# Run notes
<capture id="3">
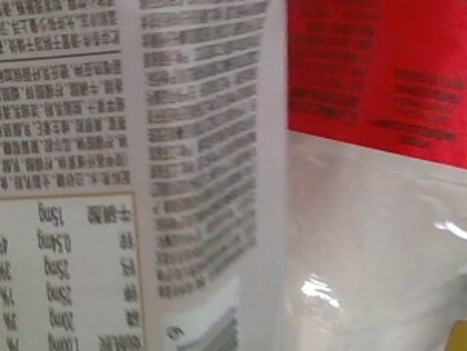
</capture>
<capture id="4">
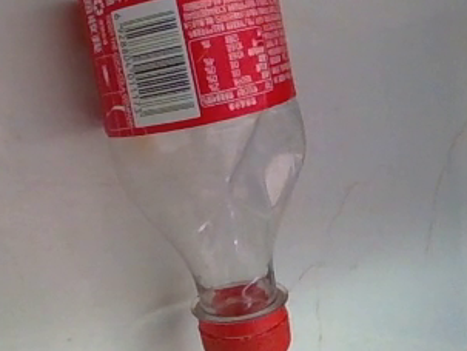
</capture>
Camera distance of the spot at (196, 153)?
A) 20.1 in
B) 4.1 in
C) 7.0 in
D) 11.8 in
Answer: C)
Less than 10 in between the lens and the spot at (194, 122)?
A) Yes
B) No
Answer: A)
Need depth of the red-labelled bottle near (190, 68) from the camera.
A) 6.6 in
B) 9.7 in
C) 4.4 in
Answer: A)
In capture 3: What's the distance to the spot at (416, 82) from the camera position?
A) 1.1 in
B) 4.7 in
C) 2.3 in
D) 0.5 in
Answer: B)
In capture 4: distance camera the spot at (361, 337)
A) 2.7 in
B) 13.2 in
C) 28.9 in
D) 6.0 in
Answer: B)
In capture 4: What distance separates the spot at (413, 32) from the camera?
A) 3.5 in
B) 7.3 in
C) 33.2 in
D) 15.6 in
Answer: D)
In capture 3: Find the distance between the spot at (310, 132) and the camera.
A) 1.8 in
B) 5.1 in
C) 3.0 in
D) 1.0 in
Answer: B)
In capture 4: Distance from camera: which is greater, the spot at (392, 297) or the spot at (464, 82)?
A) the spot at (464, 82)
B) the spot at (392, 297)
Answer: A)
